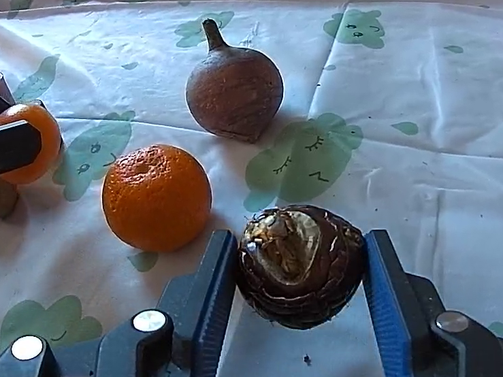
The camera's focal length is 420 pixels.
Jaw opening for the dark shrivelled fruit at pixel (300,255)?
It's about 0.03 m across.
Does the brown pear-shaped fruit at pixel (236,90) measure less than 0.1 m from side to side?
yep
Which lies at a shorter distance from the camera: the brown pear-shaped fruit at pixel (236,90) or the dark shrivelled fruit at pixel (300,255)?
The dark shrivelled fruit, by the look of it.
